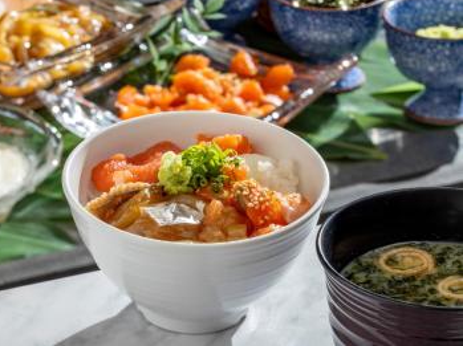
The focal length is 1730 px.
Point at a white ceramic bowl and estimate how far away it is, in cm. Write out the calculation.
Location: (193, 265)
Endpoints: (73, 215), (304, 239)
Span in pixels = √((304 − 73)² + (239 − 215)²) = 232 px
True span ≈ 10.5 cm
Depth = focal length × true span / span in pixels = 1730 × 10.5 / 232 = 78.3 cm
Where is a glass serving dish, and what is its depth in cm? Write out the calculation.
Location: (106, 82)
Endpoints: (43, 98), (356, 61)
Span in pixels = √((356 − 43)² + (98 − 61)²) = 315 px
True span ≈ 19.4 cm
Depth = focal length × true span / span in pixels = 1730 × 19.4 / 315 = 106.5 cm
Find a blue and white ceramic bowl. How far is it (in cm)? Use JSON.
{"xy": [327, 23], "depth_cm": 107.6}
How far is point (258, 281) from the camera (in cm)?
78.3
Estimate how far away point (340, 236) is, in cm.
77.7
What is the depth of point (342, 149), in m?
1.024
